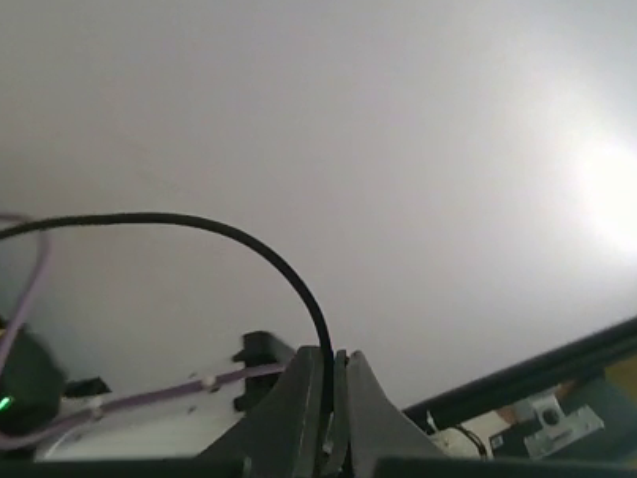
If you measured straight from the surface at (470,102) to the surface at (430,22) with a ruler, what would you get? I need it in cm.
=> 10.3 cm.
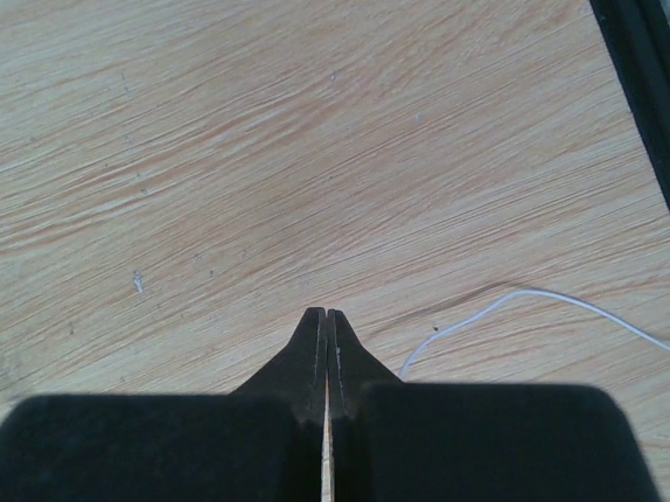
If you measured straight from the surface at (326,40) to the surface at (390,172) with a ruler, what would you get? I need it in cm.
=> 6.3 cm.
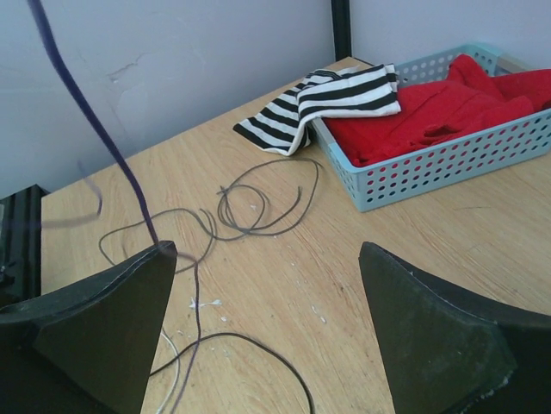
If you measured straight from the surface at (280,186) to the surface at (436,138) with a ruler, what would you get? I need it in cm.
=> 22.2 cm.
